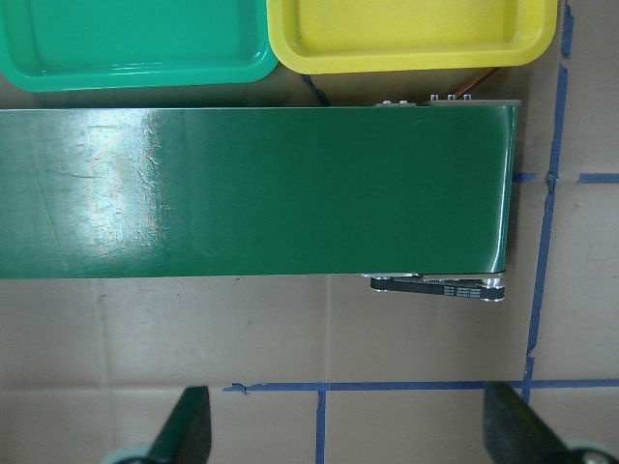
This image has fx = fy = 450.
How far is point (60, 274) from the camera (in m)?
0.401
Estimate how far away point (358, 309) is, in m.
0.493
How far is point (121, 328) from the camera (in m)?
0.491
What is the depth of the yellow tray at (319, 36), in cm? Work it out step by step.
Physical span ~ 25.6 cm
Edges: (270, 36), (551, 36)
Span in the image = 551 - 270 = 281 px
Distance = focal length * physical span / span in the image = 450 * 25.6 / 281 = 41.0 cm
